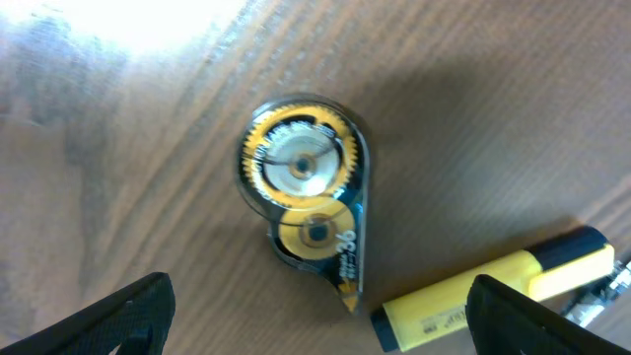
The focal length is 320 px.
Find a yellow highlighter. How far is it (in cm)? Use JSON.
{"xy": [544, 270], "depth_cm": 15.1}
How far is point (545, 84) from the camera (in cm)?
12.6
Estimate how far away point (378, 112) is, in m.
0.121
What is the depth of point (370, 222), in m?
0.141
